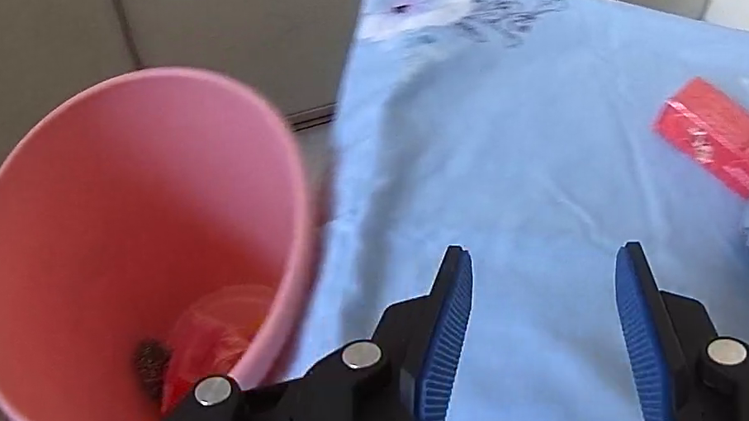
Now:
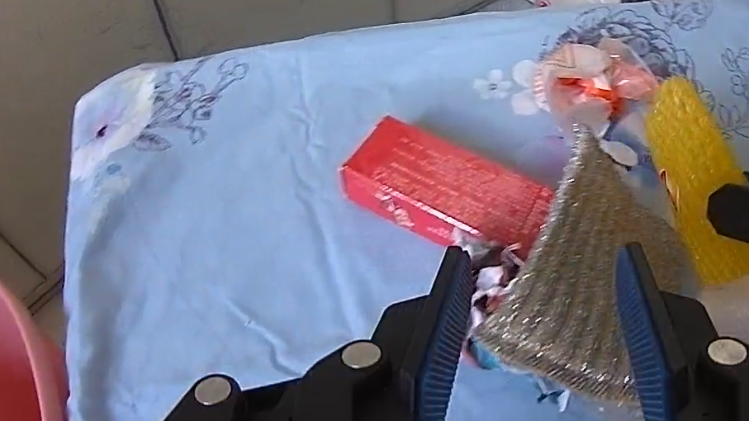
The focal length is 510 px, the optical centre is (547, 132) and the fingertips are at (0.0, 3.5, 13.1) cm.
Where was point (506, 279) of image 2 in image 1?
out of view
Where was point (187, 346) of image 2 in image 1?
[495, 204]
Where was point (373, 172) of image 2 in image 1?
[694, 111]
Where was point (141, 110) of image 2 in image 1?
[458, 3]
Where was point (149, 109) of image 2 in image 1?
[466, 5]
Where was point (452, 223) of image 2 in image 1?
out of view
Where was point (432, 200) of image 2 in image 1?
[738, 144]
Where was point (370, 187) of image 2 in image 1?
[688, 122]
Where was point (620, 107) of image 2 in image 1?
out of view
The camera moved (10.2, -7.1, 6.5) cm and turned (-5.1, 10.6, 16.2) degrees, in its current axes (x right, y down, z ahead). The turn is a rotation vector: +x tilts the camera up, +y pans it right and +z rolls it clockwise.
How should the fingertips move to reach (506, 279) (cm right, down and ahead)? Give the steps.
Same point in image 1: out of view, so can't triangulate
Depth by eye ≈ 18.3 cm
Right of the camera = (x - centre x) × depth / focal length = (506 - 547) × 18.3 / 510 = -1.5 cm
Down from the camera = (y - centre y) × depth / focal length = (279 - 132) × 18.3 / 510 = 5.3 cm
From the fingertips = (right, down, depth) - fingertips = (-1.5, 5.3, 18.3) - (0.0, 3.5, 13.1) = (-1.5, 1.8, 5.2) cm
Between the fingers? no
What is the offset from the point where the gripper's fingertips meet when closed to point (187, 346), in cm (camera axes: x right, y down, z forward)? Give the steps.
Same point in image 1: (495, 204)
Lens distortion: too large to triangulate
Depth by eye ≈ 17.3 cm
Right of the camera ≈ -16.3 cm
Down from the camera ≈ 9.7 cm
From the fingertips = (right, down, depth) - fingertips = (-16.3, 9.7, 17.3) - (0.0, 3.5, 13.1) = (-16.3, 6.2, 4.2) cm
Between the fingers? no
